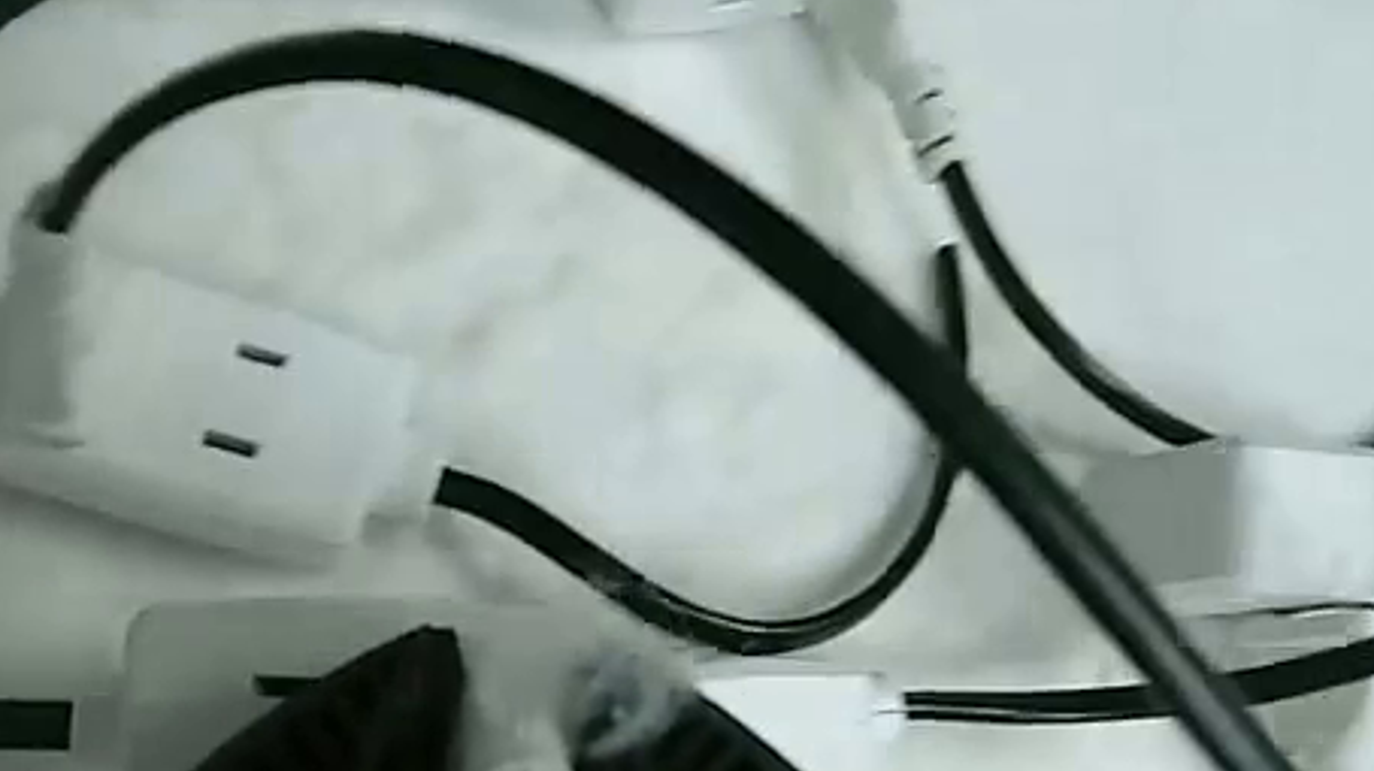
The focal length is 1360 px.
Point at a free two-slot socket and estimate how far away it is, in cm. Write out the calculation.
Position in the image: (234, 406)
Edge pixels: (1, 347), (400, 480)
Size in pixels = sqrt((400 - 1)**2 + (480 - 347)**2) = 421 px
Real size ~ 4.9 cm
Depth = focal length * real size / size in pixels = 1360 * 4.9 / 421 = 15.8 cm
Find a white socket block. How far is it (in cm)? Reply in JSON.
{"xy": [204, 678], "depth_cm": 14.5}
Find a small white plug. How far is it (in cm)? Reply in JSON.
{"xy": [558, 715], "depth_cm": 12.4}
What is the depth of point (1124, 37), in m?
0.235
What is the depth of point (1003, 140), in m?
0.224
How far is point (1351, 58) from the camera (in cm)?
24.4
